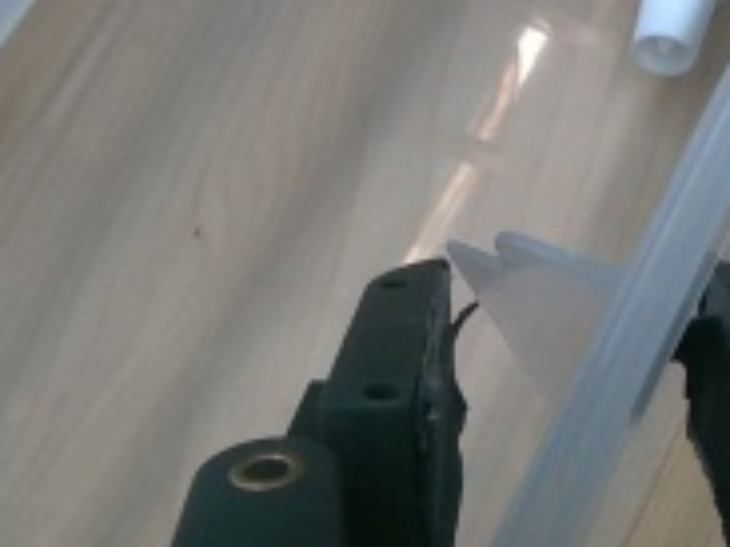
Q1. What depth would a depth sensor at the camera report for point column 420, row 269? Answer in m. Answer in a sentence.
A1. The distance between the lens and point column 420, row 269 is 0.11 m.

Q2. How far from the camera would you say point column 249, row 485 is? Answer in m. Answer in a sentence.
A2. The range from the camera to point column 249, row 485 is 0.07 m.

Q3. camera to point column 480, row 357 distance pls
Answer in m. Answer in a sentence.
A3. The camera's distance to point column 480, row 357 comes out to 0.18 m.

Q4. How far off is point column 309, row 261 from point column 660, row 153? Answer in m. Answer in a sentence.
A4. Taking depth into account, point column 660, row 153 and point column 309, row 261 are 0.08 m apart.

